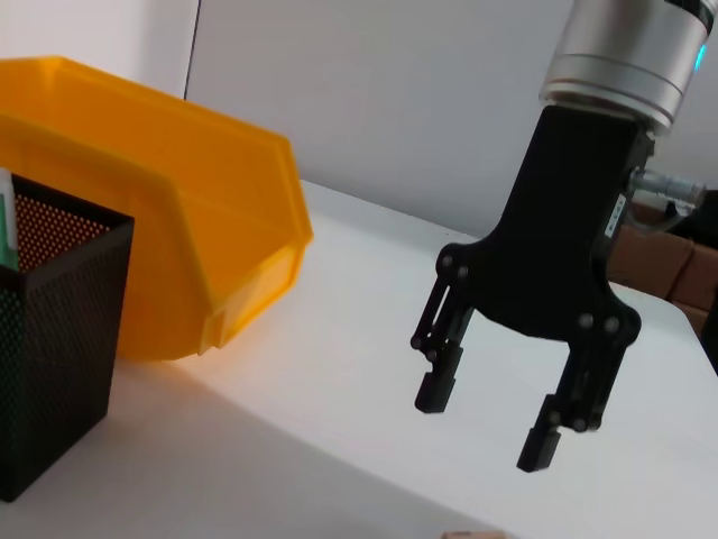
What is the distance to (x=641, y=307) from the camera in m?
0.69

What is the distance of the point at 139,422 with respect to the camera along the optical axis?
35.1 centimetres

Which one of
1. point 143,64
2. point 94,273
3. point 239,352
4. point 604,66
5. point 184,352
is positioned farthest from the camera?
point 143,64

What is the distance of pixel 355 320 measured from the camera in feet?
1.68

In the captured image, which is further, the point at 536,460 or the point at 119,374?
the point at 119,374

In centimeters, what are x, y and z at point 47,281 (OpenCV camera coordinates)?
(-11.2, 0.3, 25.5)

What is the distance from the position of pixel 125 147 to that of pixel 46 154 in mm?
135

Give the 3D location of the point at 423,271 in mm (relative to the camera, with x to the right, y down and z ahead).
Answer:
(67, -2, 633)

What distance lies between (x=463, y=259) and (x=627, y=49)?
9.8 centimetres

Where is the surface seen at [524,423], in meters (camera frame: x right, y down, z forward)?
(0.112, 0.098, 0.444)

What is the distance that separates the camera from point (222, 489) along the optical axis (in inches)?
12.78

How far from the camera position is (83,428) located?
1.075 feet

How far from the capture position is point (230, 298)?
369mm

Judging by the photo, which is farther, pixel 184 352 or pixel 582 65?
pixel 184 352

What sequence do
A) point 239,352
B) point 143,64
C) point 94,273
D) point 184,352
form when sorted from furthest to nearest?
point 143,64 → point 239,352 → point 184,352 → point 94,273

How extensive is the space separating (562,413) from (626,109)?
0.389ft

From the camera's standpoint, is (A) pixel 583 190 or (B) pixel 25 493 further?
(B) pixel 25 493

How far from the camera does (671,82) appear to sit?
9.78 inches

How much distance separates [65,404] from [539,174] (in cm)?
22.3

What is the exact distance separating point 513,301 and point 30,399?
19.4cm

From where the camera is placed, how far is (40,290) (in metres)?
0.25

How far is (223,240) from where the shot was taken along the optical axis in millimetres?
477

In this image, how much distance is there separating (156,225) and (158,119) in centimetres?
15.5
